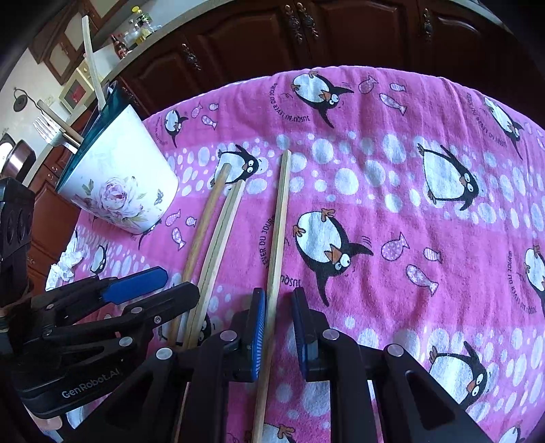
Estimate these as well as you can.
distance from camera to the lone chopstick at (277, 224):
14.6 cm
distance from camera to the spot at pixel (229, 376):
6.5 cm
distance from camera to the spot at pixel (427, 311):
9.0 cm
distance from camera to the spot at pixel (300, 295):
11.0 cm
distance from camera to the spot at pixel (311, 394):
9.2 cm
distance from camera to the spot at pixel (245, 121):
18.7 cm
